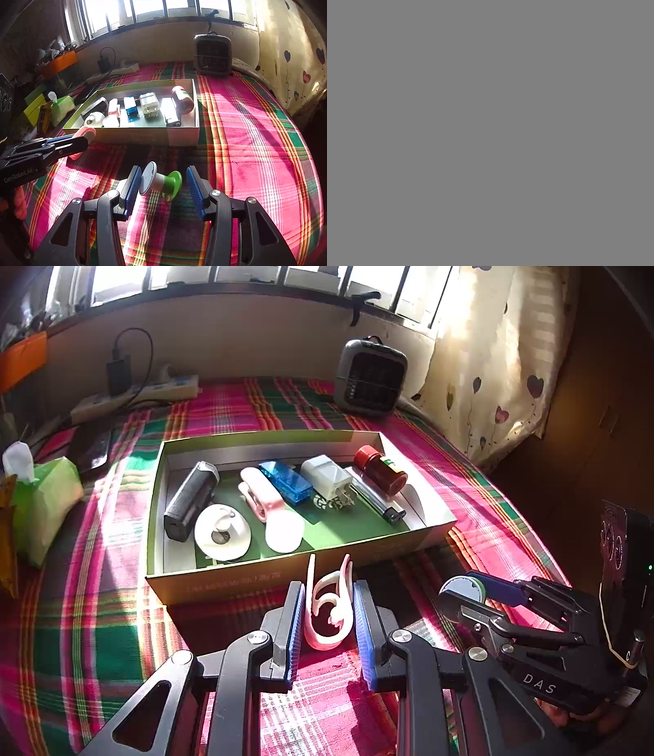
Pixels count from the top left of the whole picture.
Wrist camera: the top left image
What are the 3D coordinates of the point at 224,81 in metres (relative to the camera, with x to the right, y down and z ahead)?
(0.176, -0.160, 0.302)

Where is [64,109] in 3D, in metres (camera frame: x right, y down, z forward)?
(-0.285, -0.082, 0.280)

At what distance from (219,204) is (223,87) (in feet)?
0.97

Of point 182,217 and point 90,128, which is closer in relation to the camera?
point 182,217

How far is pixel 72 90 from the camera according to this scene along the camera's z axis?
1.651 ft

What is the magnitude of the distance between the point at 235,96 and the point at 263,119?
0.09 metres

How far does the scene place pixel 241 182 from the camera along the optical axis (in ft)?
0.39

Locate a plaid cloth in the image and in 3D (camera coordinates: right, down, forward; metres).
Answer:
[256,131], at (0.153, -0.010, 0.165)

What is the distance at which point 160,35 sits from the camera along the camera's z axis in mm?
409

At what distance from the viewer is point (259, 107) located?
20.5 cm

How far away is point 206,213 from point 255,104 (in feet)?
0.85

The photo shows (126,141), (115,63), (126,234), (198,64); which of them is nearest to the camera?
(126,234)

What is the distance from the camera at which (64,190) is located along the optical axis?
13.7 centimetres

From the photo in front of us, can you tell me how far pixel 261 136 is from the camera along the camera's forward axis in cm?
15.5

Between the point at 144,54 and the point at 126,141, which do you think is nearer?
the point at 126,141

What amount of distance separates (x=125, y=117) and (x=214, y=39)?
32.0 centimetres

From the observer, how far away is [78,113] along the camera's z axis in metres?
0.23

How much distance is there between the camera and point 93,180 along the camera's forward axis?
14.8 centimetres
